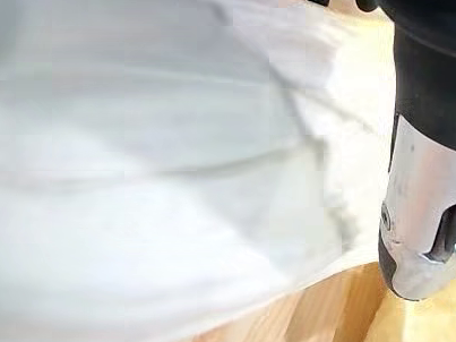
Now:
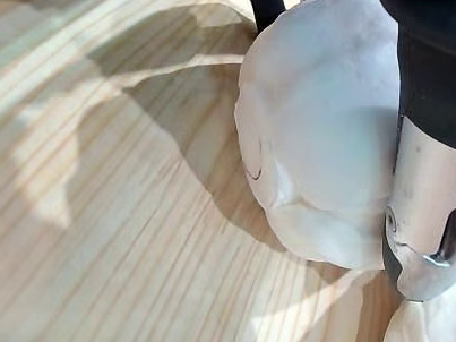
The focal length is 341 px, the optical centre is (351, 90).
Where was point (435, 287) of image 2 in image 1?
on the gripper
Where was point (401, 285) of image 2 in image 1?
on the gripper
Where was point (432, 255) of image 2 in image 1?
on the gripper
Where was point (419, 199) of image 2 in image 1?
on the gripper
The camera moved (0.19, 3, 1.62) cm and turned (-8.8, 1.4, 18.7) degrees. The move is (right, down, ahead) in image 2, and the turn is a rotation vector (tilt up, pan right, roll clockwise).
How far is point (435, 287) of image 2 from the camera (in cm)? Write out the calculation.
In image 1: it moves with the camera, so can't triangulate
Depth ≈ 8.2 cm
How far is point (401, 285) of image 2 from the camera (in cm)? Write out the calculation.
In image 1: it moves with the camera, so can't triangulate
Depth ≈ 8.8 cm
